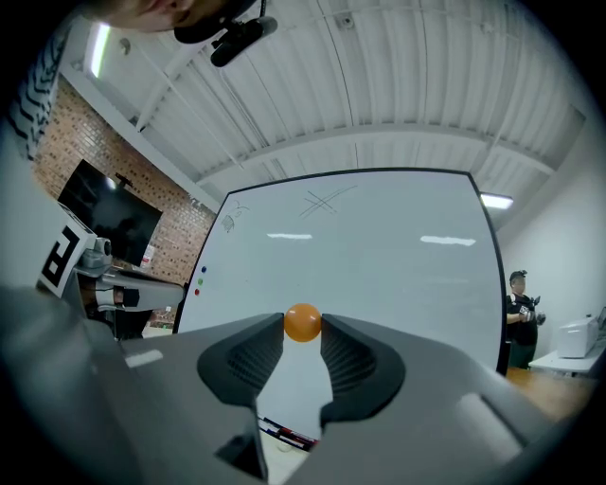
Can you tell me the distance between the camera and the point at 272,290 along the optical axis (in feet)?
1.377

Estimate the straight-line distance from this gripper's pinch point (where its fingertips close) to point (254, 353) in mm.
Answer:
49

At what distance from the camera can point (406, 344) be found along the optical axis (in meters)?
0.049

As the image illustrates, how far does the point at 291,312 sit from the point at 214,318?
0.522 meters

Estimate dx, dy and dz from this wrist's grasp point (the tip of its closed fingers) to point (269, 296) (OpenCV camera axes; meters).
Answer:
(-0.098, 0.115, 0.308)

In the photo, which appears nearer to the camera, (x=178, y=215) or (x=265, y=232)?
(x=265, y=232)

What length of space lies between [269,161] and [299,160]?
46.2 centimetres

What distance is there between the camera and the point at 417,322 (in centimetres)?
25.1

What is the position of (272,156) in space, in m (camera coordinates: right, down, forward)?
(-0.418, -1.118, 1.720)

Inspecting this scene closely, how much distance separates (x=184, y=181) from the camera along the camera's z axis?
2.019 metres

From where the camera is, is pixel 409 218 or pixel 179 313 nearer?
pixel 409 218

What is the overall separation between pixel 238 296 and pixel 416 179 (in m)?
0.748

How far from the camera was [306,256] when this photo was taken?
43.2cm

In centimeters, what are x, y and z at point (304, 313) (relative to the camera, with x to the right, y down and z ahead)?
(0.1, 5.9, 11.0)

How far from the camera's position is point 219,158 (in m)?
1.934

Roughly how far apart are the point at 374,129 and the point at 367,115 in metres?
0.194

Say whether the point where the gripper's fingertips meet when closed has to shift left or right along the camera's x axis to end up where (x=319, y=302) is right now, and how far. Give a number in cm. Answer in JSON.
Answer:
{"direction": "right", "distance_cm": 4.9}

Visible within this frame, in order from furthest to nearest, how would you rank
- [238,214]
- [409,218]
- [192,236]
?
[192,236] → [238,214] → [409,218]

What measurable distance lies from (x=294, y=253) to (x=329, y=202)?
0.220 meters

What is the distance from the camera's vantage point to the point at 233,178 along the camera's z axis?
2209 mm

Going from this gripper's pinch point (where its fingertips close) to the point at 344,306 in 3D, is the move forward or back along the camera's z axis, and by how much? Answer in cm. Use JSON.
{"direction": "forward", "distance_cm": 22.4}

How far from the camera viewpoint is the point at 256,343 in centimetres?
6.5

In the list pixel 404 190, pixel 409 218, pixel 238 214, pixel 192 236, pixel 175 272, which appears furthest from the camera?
pixel 192 236

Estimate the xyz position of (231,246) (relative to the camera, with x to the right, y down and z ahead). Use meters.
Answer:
(-0.310, 0.025, 0.577)

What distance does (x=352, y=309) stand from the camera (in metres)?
0.320

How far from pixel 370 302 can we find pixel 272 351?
305 millimetres

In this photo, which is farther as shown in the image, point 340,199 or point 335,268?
point 340,199
